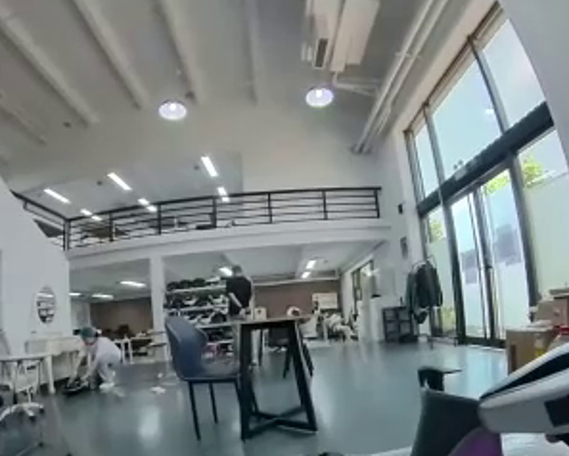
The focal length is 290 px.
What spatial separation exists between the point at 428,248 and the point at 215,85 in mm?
5783

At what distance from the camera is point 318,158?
6.900 meters

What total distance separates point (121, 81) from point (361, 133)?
216.99 inches

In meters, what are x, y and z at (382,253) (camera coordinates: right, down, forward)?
(2.178, 0.524, 6.272)

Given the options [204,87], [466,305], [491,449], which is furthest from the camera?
[204,87]

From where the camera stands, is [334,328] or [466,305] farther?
[334,328]

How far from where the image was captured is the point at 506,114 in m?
3.087

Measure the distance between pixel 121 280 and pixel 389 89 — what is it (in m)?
6.795

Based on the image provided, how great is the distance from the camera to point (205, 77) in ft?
20.995

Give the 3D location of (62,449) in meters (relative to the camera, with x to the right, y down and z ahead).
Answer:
(-1.579, 1.356, 1.341)

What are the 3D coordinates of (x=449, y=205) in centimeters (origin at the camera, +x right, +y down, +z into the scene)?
(263.7, -46.4, 436.4)

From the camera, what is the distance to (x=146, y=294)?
20.762ft

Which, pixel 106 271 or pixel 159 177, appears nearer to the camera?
pixel 106 271

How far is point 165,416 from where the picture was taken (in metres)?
2.024

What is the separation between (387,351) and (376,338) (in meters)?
1.476

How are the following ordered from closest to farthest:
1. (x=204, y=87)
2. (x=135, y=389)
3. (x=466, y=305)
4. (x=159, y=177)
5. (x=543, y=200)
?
(x=543, y=200), (x=135, y=389), (x=466, y=305), (x=204, y=87), (x=159, y=177)

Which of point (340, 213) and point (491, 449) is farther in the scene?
point (340, 213)

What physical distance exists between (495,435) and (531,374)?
56 millimetres

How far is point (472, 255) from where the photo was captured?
382.4 centimetres

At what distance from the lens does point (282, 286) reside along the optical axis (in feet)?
23.030

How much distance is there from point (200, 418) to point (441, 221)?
4.680m

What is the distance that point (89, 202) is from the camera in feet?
26.764

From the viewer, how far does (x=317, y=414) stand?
182.3cm
